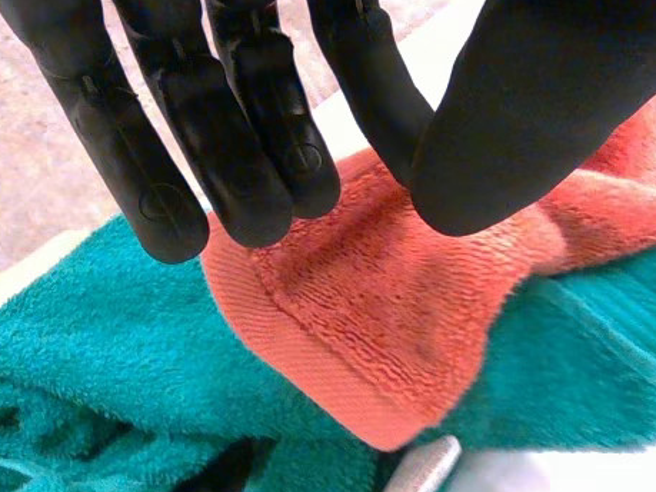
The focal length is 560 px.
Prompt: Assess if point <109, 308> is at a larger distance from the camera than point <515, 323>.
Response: yes

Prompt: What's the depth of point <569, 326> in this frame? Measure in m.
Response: 0.184 meters

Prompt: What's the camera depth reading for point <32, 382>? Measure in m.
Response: 0.227 meters

